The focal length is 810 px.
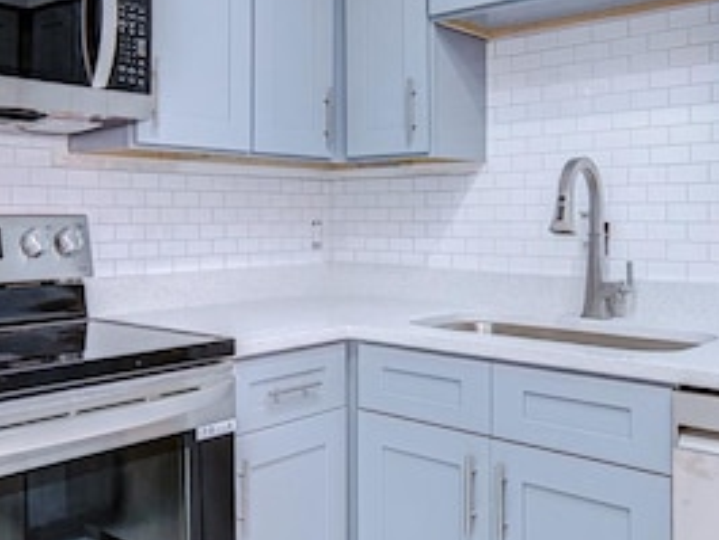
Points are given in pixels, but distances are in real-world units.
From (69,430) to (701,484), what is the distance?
4.03 ft

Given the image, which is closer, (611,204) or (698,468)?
(698,468)

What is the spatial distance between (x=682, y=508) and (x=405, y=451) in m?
0.70

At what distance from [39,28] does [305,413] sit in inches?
45.5

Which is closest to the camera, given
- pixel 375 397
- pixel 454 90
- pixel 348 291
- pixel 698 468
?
pixel 698 468

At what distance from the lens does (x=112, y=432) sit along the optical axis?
158 centimetres

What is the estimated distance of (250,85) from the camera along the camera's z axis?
240cm

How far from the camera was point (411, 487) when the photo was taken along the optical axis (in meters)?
2.17

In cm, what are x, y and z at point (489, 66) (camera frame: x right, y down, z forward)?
(43, -69, 275)

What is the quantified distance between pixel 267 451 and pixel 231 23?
4.03 feet

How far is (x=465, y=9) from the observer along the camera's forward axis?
95.0 inches

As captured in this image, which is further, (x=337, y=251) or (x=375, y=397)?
(x=337, y=251)

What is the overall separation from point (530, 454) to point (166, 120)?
4.11 ft

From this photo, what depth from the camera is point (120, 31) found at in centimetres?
195

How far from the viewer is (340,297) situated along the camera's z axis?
306 cm

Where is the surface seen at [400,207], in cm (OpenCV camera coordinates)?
(14, -23, 297)

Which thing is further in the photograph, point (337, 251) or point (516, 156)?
point (337, 251)

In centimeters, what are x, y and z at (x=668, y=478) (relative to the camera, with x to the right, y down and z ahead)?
(62, 42, 173)

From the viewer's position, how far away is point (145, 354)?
1.66m

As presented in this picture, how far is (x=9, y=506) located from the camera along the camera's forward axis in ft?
4.76

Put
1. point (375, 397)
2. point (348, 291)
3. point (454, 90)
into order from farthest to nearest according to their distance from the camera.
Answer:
point (348, 291) > point (454, 90) > point (375, 397)

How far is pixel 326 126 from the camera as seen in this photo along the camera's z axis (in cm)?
268

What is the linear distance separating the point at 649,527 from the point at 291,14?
176 cm
